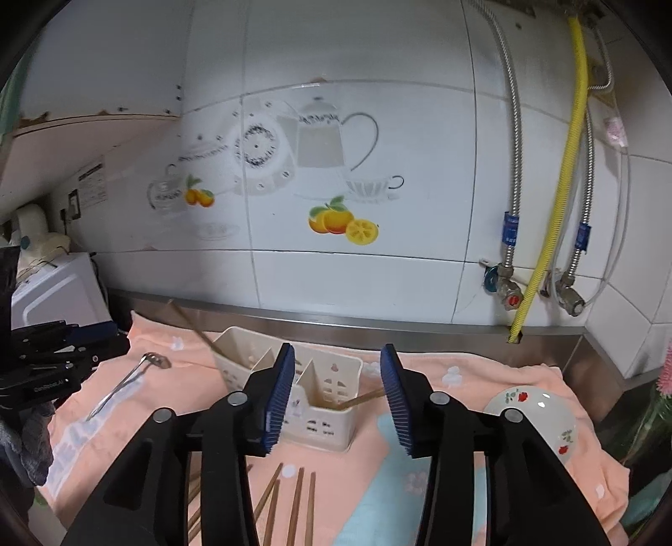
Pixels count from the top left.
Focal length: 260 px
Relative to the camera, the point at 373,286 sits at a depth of 39.1 centimeters.
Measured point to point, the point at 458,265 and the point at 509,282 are 8.3 centimeters apart.
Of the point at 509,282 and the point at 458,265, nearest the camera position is the point at 509,282.
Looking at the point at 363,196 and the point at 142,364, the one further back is the point at 142,364.
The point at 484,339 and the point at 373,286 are 20.9 centimeters apart.
